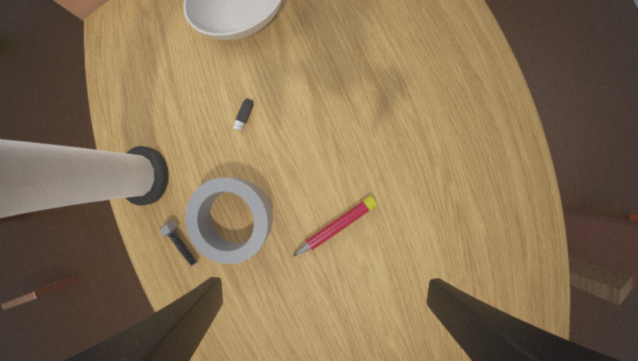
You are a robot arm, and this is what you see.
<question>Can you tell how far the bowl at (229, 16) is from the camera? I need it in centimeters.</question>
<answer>about 37.4 cm</answer>
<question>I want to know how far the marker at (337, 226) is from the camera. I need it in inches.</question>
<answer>about 14.4 in</answer>
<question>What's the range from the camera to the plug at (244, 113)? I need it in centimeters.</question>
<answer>about 37.1 cm</answer>
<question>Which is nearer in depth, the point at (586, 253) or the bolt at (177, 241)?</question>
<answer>the bolt at (177, 241)</answer>
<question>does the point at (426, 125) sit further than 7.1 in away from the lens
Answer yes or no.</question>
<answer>yes</answer>
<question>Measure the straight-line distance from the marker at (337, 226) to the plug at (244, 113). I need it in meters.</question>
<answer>about 0.199 m</answer>
